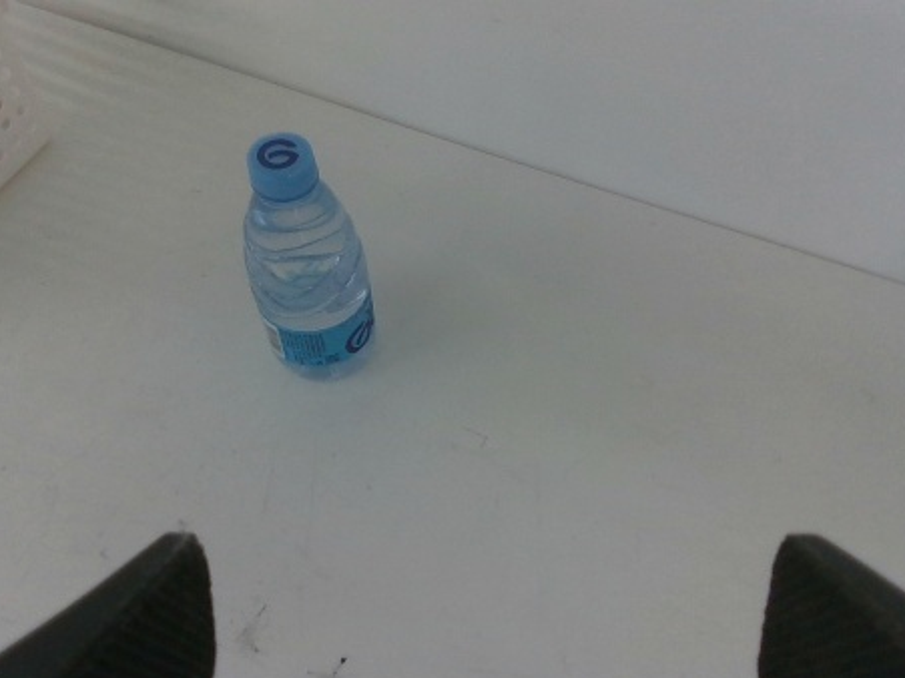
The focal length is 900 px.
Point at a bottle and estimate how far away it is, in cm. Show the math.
Location: (306, 259)
Opposite edges: (246, 270), (359, 242)
Size in pixels = √((359 - 246)² + (270 - 242)²) = 116 px
Physical size ≈ 6.2 cm
Depth = focal length × physical size / size in pixels = 900 × 6.2 / 116 = 48.1 cm
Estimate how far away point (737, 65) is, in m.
0.523
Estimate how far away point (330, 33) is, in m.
0.643
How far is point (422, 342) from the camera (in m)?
0.577
